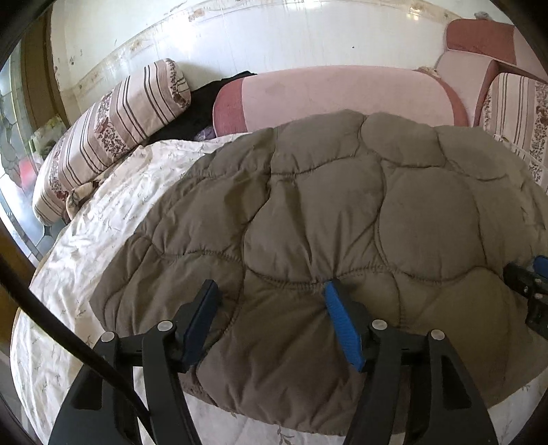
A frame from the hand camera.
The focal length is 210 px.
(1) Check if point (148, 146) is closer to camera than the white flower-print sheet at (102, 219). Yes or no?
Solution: no
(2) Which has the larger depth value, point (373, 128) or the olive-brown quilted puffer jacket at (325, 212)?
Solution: point (373, 128)
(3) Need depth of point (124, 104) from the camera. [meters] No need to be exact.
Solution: 0.41 m
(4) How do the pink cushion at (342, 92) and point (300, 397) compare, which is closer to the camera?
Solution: point (300, 397)
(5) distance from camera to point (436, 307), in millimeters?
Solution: 79 mm
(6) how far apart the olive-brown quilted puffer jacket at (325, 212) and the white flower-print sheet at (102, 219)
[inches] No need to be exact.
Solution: 20 in
